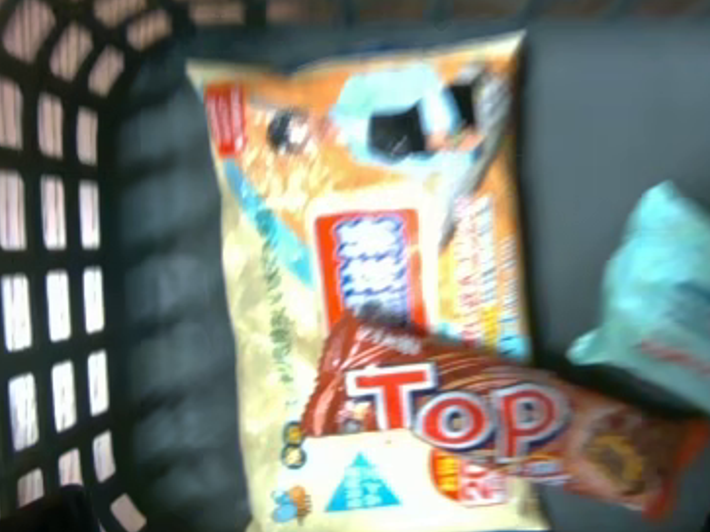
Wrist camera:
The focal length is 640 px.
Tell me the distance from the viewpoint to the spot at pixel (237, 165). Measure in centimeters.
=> 25.8 centimeters.
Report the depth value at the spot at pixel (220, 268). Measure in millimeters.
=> 293 millimeters.
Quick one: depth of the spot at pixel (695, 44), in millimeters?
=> 267 millimeters.
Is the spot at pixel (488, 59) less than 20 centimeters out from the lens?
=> No.
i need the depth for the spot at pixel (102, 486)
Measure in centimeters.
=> 27.3 centimeters.
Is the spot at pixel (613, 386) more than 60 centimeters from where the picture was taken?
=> No.
